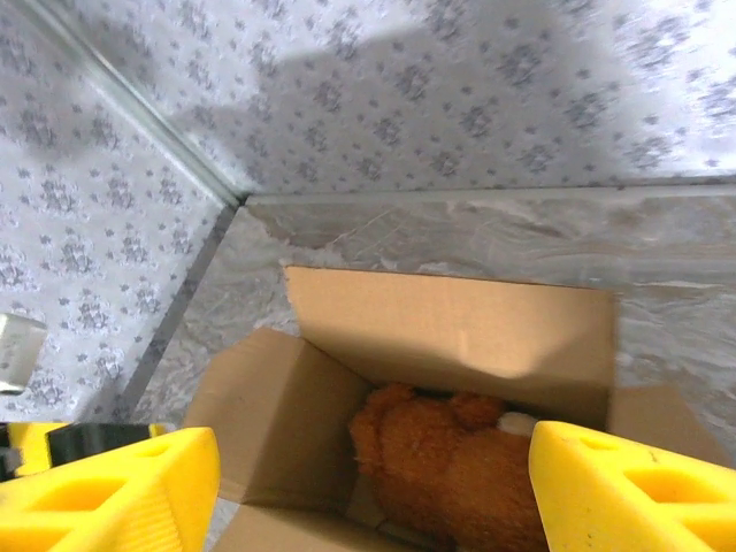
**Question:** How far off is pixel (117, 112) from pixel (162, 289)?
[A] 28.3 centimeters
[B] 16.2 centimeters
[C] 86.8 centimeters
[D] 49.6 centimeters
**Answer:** [A] 28.3 centimeters

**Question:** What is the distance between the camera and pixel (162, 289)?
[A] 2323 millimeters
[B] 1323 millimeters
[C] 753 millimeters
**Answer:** [C] 753 millimeters

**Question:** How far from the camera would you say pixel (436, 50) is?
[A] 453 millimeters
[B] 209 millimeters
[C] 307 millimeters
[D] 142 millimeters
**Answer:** [A] 453 millimeters

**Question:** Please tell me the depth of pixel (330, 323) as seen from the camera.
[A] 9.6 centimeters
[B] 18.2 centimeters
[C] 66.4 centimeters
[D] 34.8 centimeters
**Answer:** [D] 34.8 centimeters

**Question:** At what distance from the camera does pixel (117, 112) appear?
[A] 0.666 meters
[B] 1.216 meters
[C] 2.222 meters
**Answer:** [A] 0.666 meters

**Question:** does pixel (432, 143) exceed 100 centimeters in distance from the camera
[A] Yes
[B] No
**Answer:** [B] No

